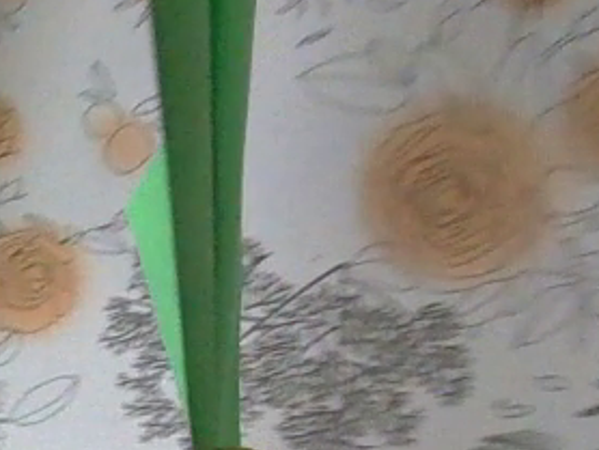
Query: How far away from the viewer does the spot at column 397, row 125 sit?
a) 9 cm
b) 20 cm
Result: b
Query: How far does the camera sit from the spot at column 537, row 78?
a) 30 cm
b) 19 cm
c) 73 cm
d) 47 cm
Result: b
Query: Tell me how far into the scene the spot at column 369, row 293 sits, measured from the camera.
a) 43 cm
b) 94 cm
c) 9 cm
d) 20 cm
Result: d
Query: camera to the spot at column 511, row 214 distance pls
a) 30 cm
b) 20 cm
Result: b
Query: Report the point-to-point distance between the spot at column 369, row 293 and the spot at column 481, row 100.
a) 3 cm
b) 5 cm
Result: b
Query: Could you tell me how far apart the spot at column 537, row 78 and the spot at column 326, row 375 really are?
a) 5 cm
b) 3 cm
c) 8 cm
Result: c
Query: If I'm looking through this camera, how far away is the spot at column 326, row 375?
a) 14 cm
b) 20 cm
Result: b
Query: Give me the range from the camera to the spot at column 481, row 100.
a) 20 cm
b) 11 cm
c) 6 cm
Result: a
